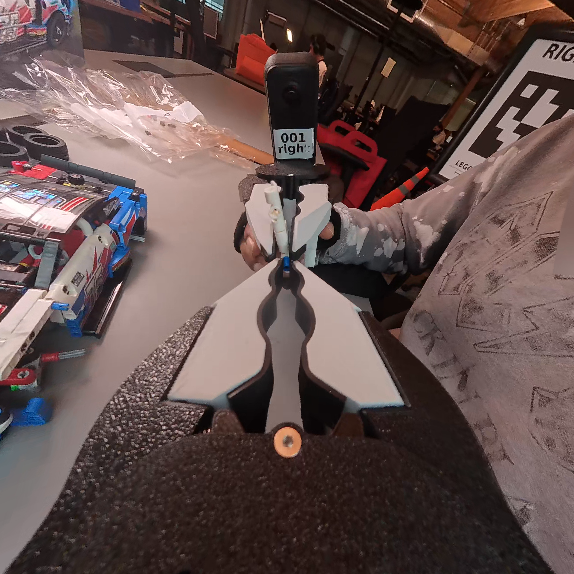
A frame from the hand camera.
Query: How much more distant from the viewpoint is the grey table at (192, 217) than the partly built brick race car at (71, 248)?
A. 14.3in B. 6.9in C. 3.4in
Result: B. 6.9in
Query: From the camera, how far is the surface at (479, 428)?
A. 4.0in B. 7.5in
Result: B. 7.5in
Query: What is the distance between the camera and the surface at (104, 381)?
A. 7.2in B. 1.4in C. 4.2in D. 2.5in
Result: A. 7.2in
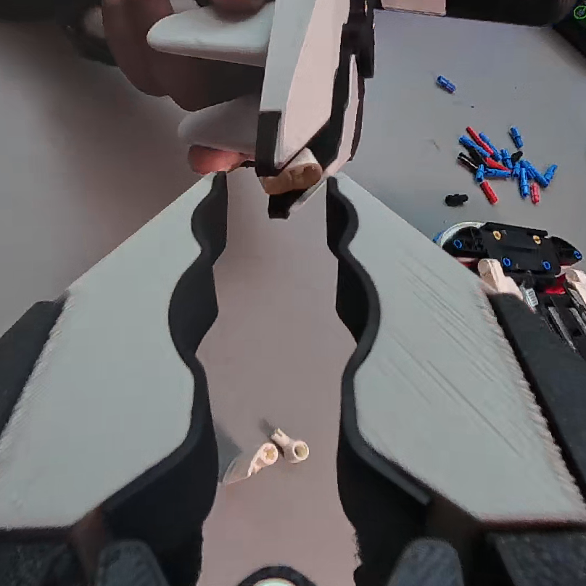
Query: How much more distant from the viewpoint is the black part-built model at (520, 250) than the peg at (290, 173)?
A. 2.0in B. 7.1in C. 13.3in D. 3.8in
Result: B. 7.1in
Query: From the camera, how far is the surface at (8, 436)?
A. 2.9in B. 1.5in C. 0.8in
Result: A. 2.9in
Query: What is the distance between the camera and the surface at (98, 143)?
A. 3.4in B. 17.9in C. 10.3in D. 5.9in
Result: C. 10.3in
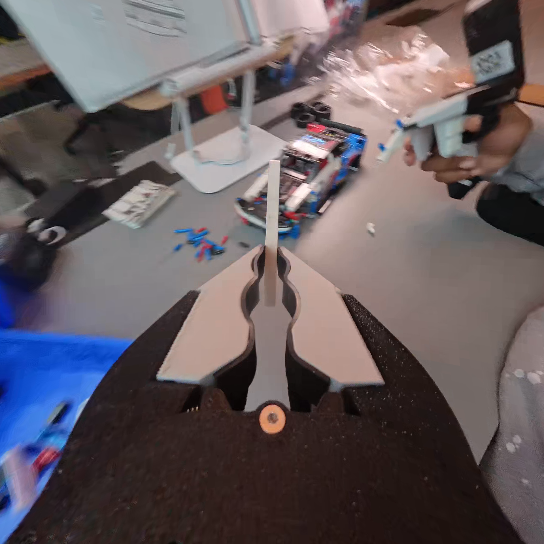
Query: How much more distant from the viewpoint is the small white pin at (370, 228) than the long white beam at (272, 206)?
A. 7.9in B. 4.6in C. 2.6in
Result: A. 7.9in
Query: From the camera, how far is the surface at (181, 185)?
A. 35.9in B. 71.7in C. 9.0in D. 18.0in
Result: D. 18.0in
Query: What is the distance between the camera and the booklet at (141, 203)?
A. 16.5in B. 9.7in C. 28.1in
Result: A. 16.5in
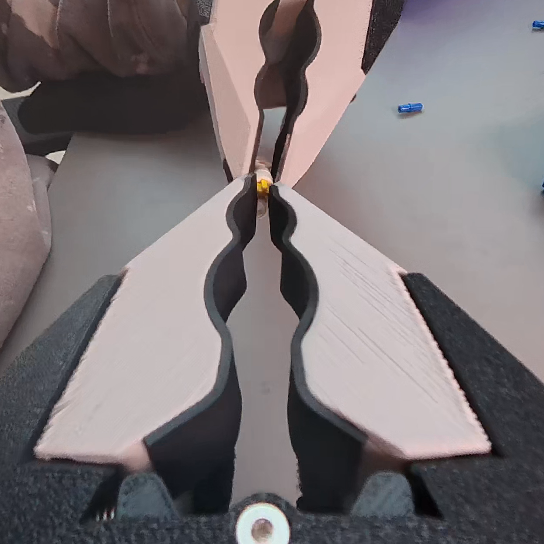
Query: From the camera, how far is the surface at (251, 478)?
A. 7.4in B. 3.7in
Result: A. 7.4in
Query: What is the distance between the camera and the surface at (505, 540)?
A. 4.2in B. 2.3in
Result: B. 2.3in
